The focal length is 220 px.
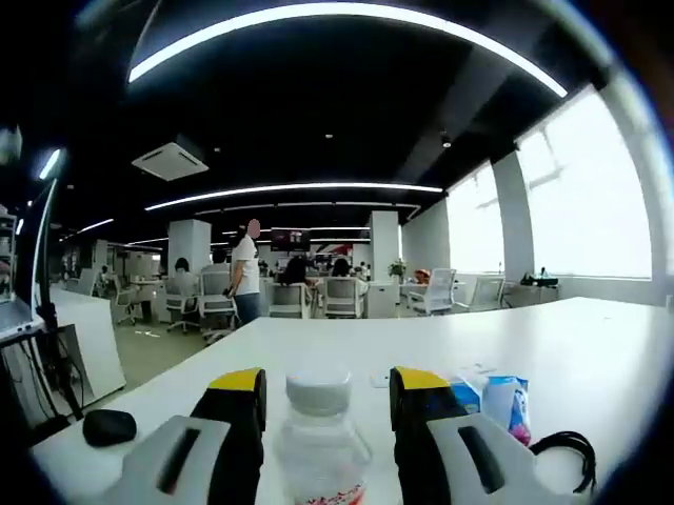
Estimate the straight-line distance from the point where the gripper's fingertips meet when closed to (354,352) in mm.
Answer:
500

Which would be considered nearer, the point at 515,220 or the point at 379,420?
the point at 379,420

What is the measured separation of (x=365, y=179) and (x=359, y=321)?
4.108 meters

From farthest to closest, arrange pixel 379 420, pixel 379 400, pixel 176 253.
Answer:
pixel 176 253 → pixel 379 400 → pixel 379 420

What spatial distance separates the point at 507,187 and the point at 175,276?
5.385 metres

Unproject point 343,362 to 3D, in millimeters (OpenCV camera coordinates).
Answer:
(26, 237, 518)

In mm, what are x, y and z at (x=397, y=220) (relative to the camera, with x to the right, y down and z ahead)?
(1695, -1224, 5624)

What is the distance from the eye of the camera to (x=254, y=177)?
412.3cm

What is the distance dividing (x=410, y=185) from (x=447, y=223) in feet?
4.171

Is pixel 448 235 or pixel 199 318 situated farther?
pixel 448 235

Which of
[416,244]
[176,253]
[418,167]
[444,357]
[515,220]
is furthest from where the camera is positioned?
[416,244]

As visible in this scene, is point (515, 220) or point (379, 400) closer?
point (379, 400)

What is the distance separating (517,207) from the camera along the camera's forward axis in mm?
2265

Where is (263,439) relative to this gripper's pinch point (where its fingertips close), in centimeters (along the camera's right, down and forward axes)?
(-9.2, 18.6, 10.2)

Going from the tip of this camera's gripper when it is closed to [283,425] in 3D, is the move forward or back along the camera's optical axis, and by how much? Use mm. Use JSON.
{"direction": "forward", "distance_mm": 140}

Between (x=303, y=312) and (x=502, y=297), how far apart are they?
8.159 feet

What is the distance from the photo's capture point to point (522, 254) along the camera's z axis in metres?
2.212

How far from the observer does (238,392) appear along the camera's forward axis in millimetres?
77

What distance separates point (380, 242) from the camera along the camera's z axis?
5.545 metres

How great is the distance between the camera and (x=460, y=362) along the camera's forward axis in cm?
44.5

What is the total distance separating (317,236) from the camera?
5.558m

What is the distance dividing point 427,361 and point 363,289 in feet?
8.862

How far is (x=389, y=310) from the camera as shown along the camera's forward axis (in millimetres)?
3171

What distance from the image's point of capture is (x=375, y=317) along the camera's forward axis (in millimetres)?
3169

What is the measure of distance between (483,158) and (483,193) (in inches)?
25.96

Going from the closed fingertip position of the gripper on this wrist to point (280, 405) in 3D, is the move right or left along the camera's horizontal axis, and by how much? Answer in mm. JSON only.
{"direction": "left", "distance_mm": 87}

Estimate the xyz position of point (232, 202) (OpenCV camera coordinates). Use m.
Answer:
(-2.619, -1.668, 5.196)
